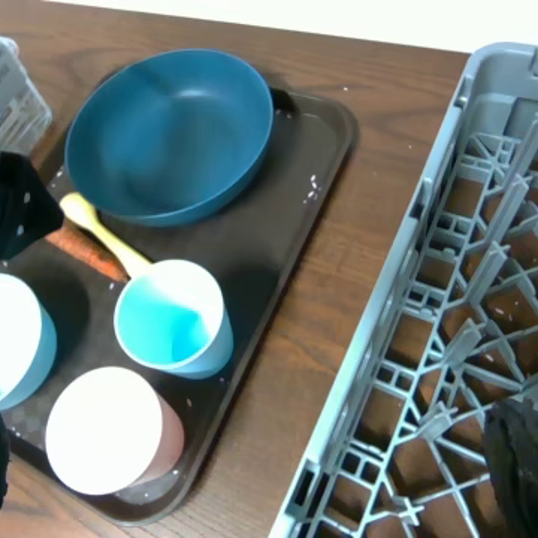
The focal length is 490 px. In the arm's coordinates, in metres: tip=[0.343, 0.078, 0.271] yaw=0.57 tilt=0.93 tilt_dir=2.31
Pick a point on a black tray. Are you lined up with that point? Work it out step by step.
Black tray: at (245, 244)
Going straight down, the gripper lands at: (315, 495)
Offset right in the image ≈ -0.053 m
Offset up in the image ≈ 0.208 m
Image right, in the arm's axes = (cos(yaw), sin(yaw)) = (cos(0.57), sin(0.57)) = (0.842, 0.540)
Image up, in the arm's axes = (-sin(yaw), cos(yaw)) = (-0.540, 0.842)
Move = offset right * image right + offset up * image up = -0.053 * (0.842, 0.540) + 0.208 * (-0.540, 0.842) = (-0.157, 0.147) m
Goal = tip + move = (0.343, 0.078) + (-0.157, 0.147) = (0.186, 0.225) m
Distance to move = sqrt((-0.157)^2 + 0.147^2) = 0.215 m
Lined up (within 0.02 m)? 0.215 >= 0.02, so no
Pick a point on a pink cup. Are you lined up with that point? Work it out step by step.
Pink cup: at (115, 431)
Going straight down, the gripper lands at: (315, 495)
Offset right in the image ≈ -0.121 m
Offset up in the image ≈ 0.037 m
Image right, in the arm's axes = (cos(yaw), sin(yaw)) = (cos(0.57), sin(0.57)) = (0.842, 0.540)
Image up, in the arm's axes = (-sin(yaw), cos(yaw)) = (-0.540, 0.842)
Move = offset right * image right + offset up * image up = -0.121 * (0.842, 0.540) + 0.037 * (-0.540, 0.842) = (-0.122, -0.034) m
Goal = tip + move = (0.343, 0.078) + (-0.122, -0.034) = (0.221, 0.044) m
Distance to move = sqrt((-0.122)^2 + (-0.034)^2) = 0.127 m
Lined up (within 0.02 m)? 0.127 >= 0.02, so no
